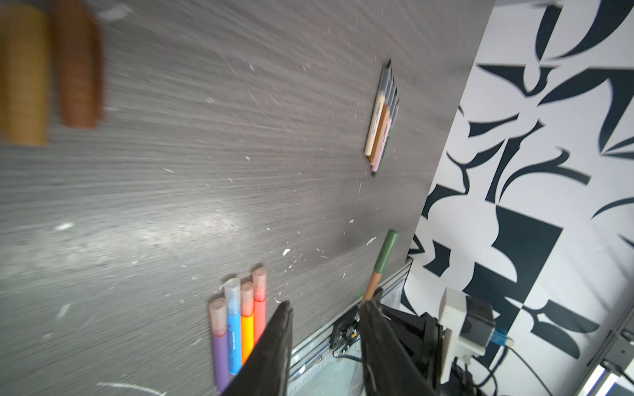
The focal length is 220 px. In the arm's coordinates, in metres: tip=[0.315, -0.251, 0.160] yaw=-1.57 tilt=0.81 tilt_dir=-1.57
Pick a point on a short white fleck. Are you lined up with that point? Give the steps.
Short white fleck: at (64, 226)
Where the gripper would land if lowered straight down: (197, 199)
Gap right in the image ≈ -0.073 m
Gap up in the image ≈ 0.011 m (as if seen from straight overhead; perspective puts the point's pixel below the landing spot)
Image right, in the arm's axes = (cos(yaw), sin(yaw)) = (cos(-1.57), sin(-1.57)) = (0.001, -1.000)
Image up, in the arm's axes = (-sin(yaw), cos(yaw)) = (1.000, 0.001)
Move = gap right * image right + gap up * image up = -0.073 * (0.001, -1.000) + 0.011 * (1.000, 0.001) = (0.011, 0.073) m
New position = tip + move = (0.315, -0.251) + (0.011, 0.073) = (0.326, -0.178) m
Distance to move = sqrt(0.011^2 + 0.073^2) = 0.074 m
Lined up (within 0.02 m)? 0.074 >= 0.02, so no
